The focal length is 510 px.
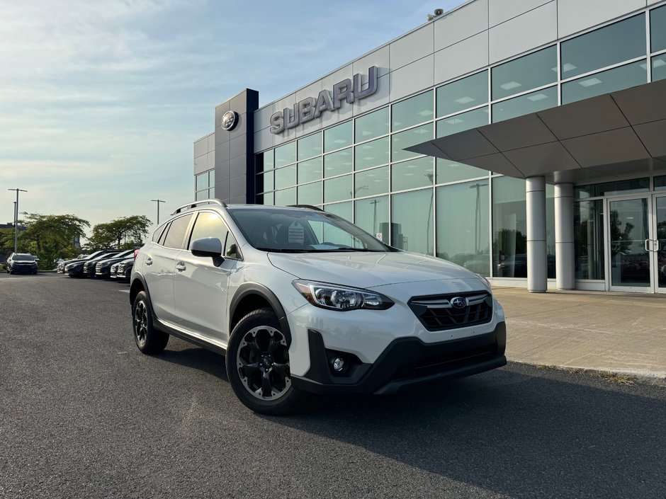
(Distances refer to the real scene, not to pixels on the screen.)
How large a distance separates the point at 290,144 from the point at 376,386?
21.7m

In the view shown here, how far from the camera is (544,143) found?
36.2 ft

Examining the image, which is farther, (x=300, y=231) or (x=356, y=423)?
(x=300, y=231)

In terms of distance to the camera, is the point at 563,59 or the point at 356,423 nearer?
the point at 356,423

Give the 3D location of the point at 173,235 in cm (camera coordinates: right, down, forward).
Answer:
(-177, -16, 566)

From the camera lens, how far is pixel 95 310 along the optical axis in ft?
33.2

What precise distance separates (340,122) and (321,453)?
1889 cm

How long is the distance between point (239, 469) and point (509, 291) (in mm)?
11983

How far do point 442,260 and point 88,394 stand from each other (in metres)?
3.19

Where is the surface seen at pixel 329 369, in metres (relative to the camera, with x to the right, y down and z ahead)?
(-0.02, 0.76, 3.24)

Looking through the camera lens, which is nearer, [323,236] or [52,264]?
[323,236]

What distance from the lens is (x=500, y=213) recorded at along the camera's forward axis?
1510cm

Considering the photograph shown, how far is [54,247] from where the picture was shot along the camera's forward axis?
57031 mm

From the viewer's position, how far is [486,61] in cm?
1521

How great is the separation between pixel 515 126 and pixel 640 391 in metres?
7.52

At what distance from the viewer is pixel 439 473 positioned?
276 cm

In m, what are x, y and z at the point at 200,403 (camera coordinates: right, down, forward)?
(-1.04, 1.21, 3.99)

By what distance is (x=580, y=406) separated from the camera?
3926mm

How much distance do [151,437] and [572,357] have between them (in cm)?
431

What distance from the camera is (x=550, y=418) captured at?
3.65 metres

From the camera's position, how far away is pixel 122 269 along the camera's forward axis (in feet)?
60.3

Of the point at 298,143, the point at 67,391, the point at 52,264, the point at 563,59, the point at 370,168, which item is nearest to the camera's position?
the point at 67,391

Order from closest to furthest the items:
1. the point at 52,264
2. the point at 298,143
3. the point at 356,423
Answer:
1. the point at 356,423
2. the point at 298,143
3. the point at 52,264
